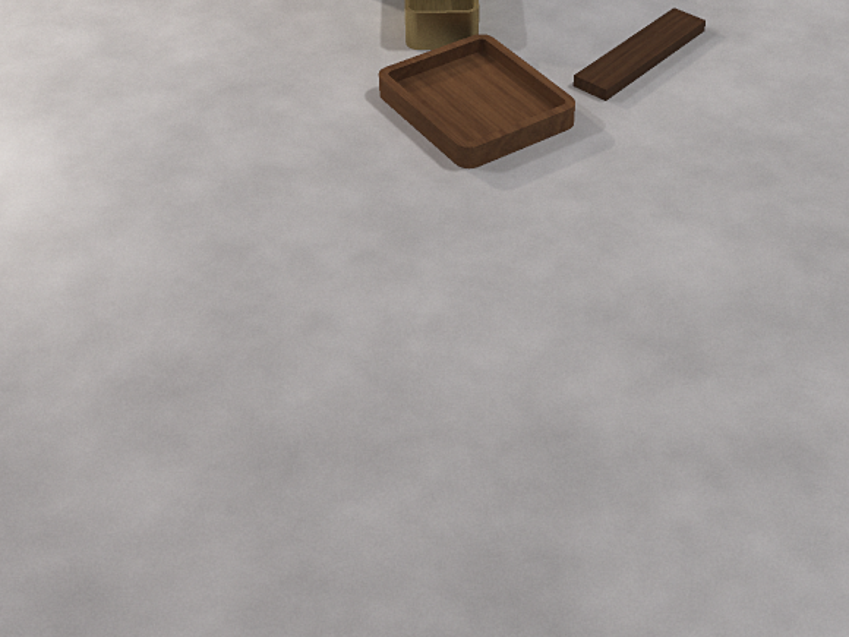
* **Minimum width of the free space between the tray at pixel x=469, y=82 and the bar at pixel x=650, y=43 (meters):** 0.019
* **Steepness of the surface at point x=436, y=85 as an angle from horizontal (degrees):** 0
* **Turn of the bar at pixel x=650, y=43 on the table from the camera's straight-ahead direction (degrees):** 44
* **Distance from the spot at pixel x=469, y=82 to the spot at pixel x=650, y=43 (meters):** 0.107
